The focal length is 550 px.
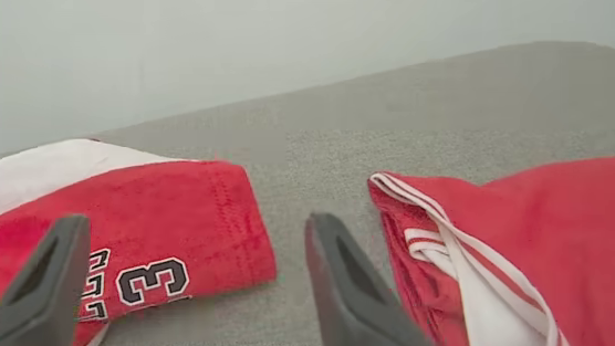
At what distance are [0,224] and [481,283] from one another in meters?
0.215

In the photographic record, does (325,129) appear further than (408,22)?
No

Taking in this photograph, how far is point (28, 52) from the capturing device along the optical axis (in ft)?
1.811

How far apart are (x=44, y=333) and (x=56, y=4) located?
1.799 feet

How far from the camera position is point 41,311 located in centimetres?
7.6

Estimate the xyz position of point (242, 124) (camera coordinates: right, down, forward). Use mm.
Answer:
(-51, -38, 421)

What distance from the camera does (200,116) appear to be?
0.447m

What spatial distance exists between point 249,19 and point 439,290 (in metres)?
0.429

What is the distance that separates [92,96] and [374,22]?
0.327 meters

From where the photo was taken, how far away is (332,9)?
59.5 cm

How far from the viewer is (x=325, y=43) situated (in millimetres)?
613

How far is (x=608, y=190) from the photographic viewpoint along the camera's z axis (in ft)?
0.878

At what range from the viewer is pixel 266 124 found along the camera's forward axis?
415mm

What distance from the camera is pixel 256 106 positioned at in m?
0.447

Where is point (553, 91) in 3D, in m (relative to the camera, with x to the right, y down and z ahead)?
(0.175, -0.059, 0.424)

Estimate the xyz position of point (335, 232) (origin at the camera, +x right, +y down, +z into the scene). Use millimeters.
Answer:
(5, 11, 102)

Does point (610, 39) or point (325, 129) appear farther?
point (610, 39)

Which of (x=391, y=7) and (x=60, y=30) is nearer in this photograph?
(x=60, y=30)

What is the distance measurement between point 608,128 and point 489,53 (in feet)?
0.512

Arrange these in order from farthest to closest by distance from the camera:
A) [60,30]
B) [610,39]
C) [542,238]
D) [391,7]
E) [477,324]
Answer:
[610,39] > [391,7] > [60,30] > [542,238] > [477,324]

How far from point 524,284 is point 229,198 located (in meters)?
0.127

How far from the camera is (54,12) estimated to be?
538mm

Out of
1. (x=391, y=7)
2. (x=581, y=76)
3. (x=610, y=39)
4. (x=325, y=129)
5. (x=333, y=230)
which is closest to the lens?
(x=333, y=230)
